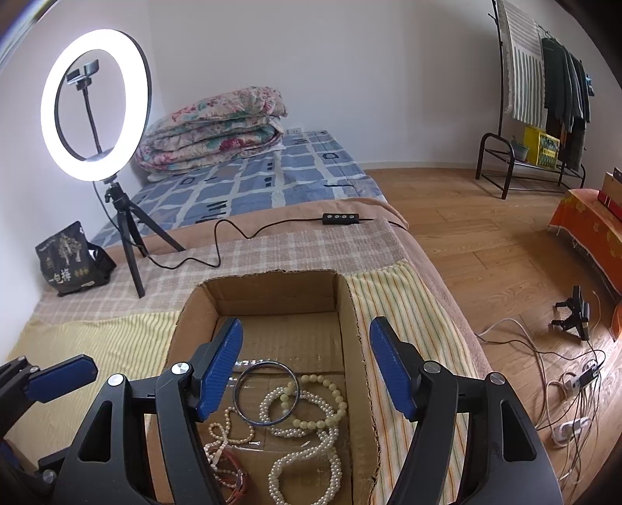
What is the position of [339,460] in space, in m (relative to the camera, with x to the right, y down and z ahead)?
(0.028, 0.167, 0.144)

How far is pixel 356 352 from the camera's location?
0.612 feet

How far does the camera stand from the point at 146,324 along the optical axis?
28.6 cm

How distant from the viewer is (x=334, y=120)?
1.334m

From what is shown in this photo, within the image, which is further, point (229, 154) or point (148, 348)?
point (229, 154)

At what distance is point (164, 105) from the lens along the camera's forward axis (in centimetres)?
112.9

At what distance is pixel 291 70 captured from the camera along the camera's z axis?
3.637ft

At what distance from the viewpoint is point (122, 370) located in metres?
0.231

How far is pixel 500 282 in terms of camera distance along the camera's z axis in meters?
0.657

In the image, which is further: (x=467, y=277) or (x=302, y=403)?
(x=467, y=277)

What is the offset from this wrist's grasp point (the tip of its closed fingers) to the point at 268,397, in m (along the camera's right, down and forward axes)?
(-0.038, 0.097, 0.072)

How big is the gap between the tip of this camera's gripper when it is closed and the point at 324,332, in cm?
13.5

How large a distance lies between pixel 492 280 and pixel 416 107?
1248 millimetres

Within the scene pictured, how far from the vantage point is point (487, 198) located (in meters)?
1.126

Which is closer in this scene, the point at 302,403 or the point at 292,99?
the point at 302,403

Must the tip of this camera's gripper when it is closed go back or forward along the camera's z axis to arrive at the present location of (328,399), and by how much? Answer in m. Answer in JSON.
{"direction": "forward", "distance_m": 0.068}

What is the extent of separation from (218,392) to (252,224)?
420 mm

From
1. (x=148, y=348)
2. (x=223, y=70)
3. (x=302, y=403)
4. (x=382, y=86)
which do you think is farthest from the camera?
(x=382, y=86)

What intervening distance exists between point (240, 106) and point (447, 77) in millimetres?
1417

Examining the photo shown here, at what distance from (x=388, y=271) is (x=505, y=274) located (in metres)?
0.746

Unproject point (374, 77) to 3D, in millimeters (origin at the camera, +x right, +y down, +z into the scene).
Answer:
(430, -1139, 1140)

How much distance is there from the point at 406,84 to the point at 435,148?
1.728 feet

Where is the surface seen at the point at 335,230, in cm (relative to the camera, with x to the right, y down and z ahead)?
(5.2, -5.0, 41.8)

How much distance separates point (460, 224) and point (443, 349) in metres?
0.968

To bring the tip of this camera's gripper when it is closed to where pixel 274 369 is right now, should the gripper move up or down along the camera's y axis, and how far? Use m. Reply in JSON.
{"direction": "down", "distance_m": 0.078}

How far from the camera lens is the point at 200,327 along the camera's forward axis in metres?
0.244

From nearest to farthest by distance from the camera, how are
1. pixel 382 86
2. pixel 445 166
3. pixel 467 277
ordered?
pixel 467 277, pixel 382 86, pixel 445 166
